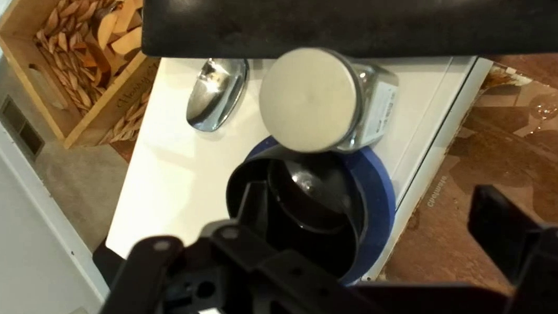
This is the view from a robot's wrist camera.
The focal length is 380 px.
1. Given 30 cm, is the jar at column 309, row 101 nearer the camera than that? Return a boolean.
True
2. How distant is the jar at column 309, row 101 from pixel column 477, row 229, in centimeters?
8.4 cm
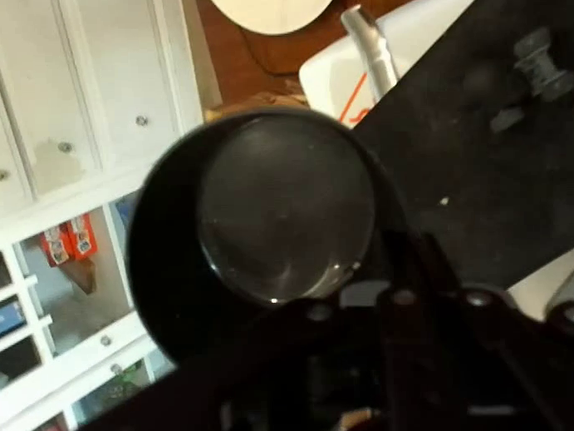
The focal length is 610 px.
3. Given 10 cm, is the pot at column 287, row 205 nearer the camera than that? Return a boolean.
False
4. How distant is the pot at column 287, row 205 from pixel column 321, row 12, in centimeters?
39.2 cm
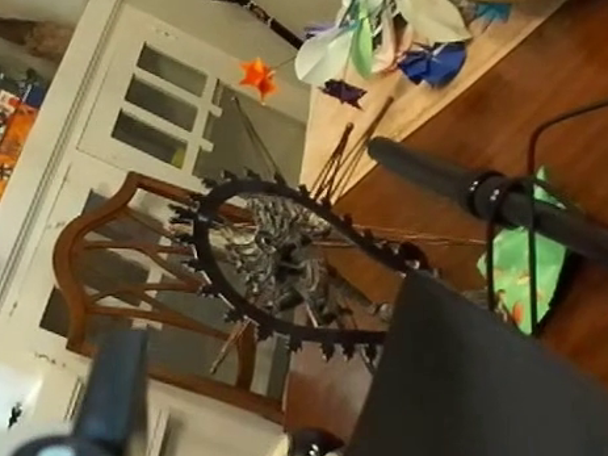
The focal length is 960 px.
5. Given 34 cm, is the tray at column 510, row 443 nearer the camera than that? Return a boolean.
True
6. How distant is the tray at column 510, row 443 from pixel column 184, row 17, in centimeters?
242.1 cm
